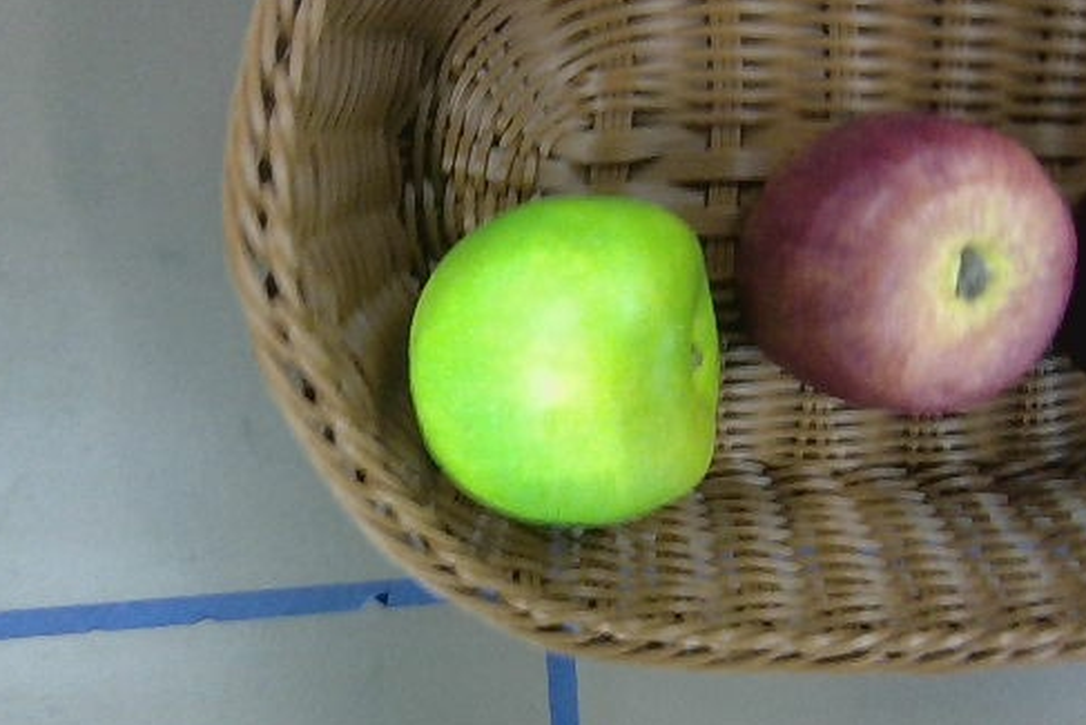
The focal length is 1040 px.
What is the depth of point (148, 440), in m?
0.32
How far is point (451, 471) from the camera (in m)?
0.26
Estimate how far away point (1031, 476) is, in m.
0.33
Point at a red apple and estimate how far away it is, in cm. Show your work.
Pixel: (906, 246)
Edge pixels: (743, 234), (1069, 288)
Apparent size = √((1069 - 743)² + (288 - 234)²) = 330 px
Physical size ≈ 7.9 cm
Distance = focal length × physical size / apparent size = 1040 × 7.9 / 330 = 24.9 cm
